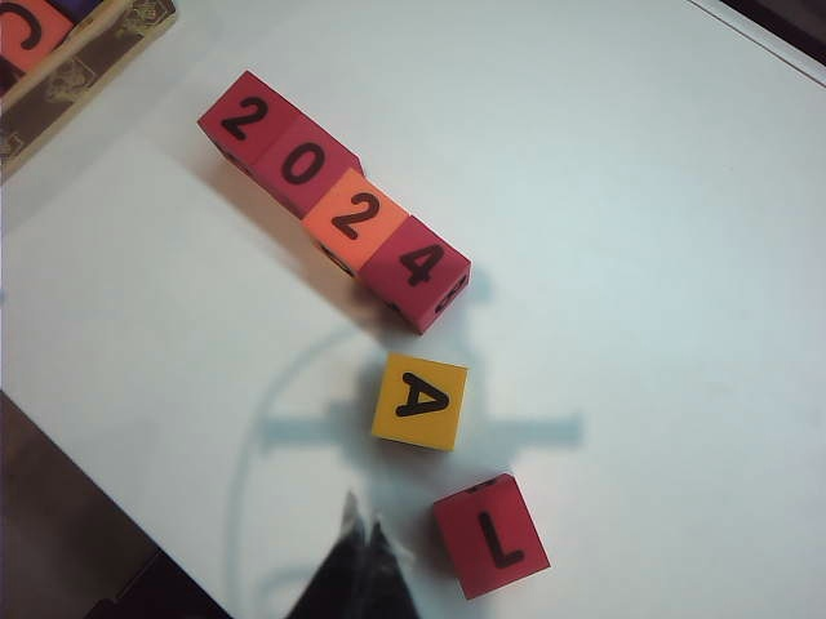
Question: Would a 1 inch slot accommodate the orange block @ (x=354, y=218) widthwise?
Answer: no

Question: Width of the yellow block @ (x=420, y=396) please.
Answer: 1.9 inches

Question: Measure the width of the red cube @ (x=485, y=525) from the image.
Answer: 1.9 inches

